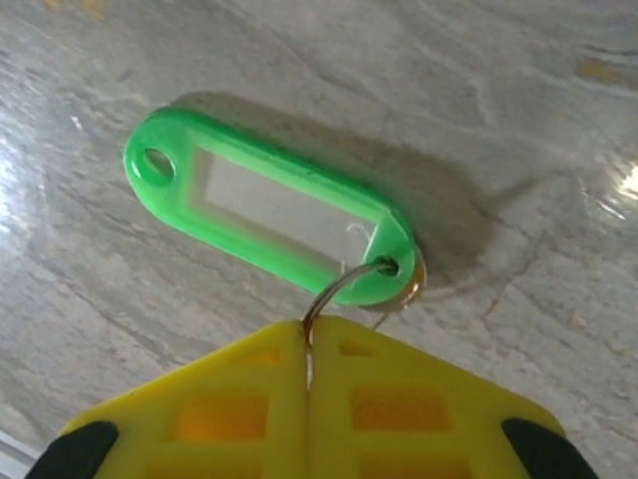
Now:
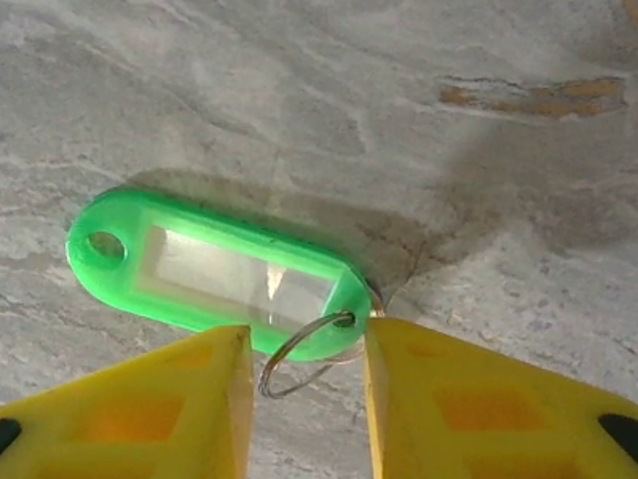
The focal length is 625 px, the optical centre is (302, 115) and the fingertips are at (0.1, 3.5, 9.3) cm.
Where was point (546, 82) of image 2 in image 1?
out of view
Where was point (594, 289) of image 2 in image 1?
out of view
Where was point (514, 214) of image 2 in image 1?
out of view
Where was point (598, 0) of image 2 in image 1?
out of view
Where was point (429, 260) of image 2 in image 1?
[551, 252]
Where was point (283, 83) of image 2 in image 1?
[396, 41]
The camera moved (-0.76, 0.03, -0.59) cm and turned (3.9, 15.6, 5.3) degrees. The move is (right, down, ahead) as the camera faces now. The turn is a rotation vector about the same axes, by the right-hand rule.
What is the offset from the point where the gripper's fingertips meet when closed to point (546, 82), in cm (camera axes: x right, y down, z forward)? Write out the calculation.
In image 1: out of view, so can't triangulate
Depth ≈ 8.1 cm
Right of the camera = (x - centre x) · depth / focal length = (546 - 302) · 8.1 / 625 = 3.2 cm
Down from the camera = (y - centre y) · depth / focal length = (82 - 115) · 8.1 / 625 = -0.4 cm
From the fingertips = (right, down, depth) - fingertips = (3.2, -0.4, 8.1) - (0.1, 3.5, 9.3) = (3.1, -3.9, -1.2) cm
Is that point where the fingertips would close? no
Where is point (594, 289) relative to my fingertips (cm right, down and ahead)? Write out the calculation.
In image 1: out of view, so can't triangulate
Depth ≈ 9.8 cm
Right of the camera = (x - centre x) · depth / focal length = (594 - 302) · 9.8 / 625 = 4.6 cm
Down from the camera = (y - centre y) · depth / focal length = (289 - 115) · 9.8 / 625 = 2.7 cm
From the fingertips = (right, down, depth) - fingertips = (4.6, 2.7, 9.8) - (0.1, 3.5, 9.3) = (4.5, -0.8, 0.5) cm
Is that point where the fingertips would close? maybe
